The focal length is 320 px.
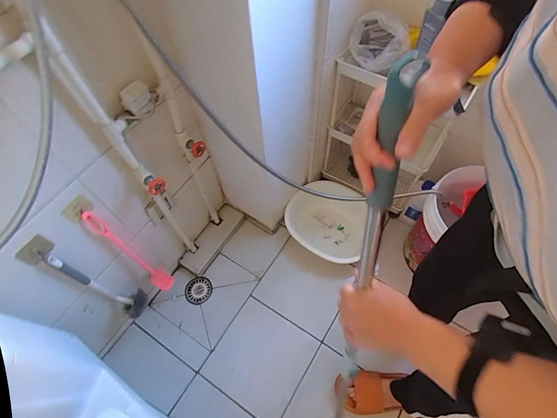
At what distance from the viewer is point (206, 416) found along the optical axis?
1.003 m

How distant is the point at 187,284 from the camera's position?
4.014 feet

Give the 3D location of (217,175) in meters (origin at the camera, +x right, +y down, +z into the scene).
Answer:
(-0.226, -0.126, 1.189)

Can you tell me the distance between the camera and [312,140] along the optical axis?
1.115 meters

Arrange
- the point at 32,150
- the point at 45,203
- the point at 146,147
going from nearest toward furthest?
the point at 32,150 → the point at 45,203 → the point at 146,147

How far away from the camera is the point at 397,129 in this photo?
30.8 cm

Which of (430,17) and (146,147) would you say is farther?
(146,147)

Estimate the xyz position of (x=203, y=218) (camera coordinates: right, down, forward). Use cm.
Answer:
(-29.8, 3.9, 126.7)

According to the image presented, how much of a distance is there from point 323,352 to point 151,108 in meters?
0.909

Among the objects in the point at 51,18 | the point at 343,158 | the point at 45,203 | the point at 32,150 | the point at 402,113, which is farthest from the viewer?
the point at 343,158

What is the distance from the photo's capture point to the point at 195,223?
1.243 metres

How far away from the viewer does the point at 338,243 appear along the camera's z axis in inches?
50.35

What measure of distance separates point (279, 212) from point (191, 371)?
2.098 feet

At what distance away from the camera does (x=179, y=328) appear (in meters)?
1.155

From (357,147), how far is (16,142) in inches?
23.83

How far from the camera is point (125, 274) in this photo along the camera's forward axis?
3.224 ft

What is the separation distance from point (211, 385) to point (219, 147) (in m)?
0.789

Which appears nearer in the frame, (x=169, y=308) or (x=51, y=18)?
(x=51, y=18)

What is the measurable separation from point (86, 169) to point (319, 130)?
0.718 meters

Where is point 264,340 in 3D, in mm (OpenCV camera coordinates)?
(-48, 464, 1131)

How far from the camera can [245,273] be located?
1.242m

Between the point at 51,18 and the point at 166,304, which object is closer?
the point at 51,18

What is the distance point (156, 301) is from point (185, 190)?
45.4 centimetres
